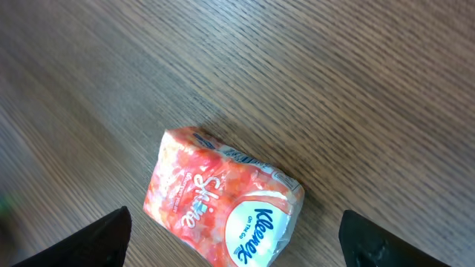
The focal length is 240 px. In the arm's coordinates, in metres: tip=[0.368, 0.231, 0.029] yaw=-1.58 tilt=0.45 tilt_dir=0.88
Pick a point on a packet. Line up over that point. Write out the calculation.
Packet: pixel (225, 200)
Spot straight below the gripper: (247, 203)
Error right in the image ≈ -0.011 m
Error up in the image ≈ 0.000 m
Image right, in the arm's axes = (cos(yaw), sin(yaw)) = (cos(-1.58), sin(-1.58)) = (-0.009, -1.000)
Image up, in the arm's axes = (-sin(yaw), cos(yaw)) = (1.000, -0.009)
Move = error right × image right + error up × image up = -0.011 × (-0.009, -1.000) + 0.000 × (1.000, -0.009) = (0.000, 0.011) m
New position = tip + move = (0.368, 0.231) + (0.000, 0.011) = (0.368, 0.242) m
Distance to move = √(0.000² + 0.011²) = 0.011 m
Lined up before moving (within 0.02 m)? 0.011 < 0.02, so yes
